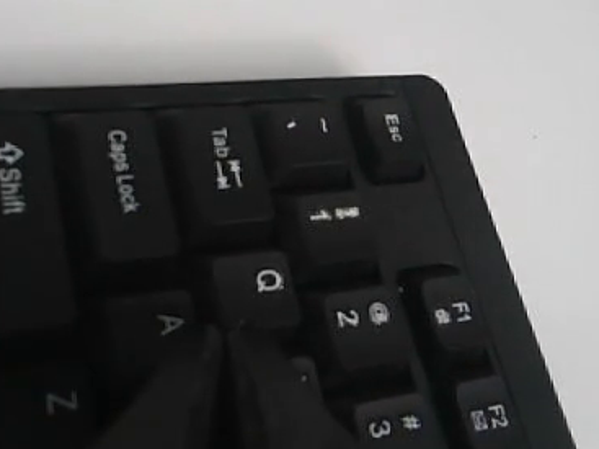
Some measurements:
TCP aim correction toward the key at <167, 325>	Left by 9 millimeters, up by 9 millimeters
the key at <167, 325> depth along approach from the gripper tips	13 millimeters
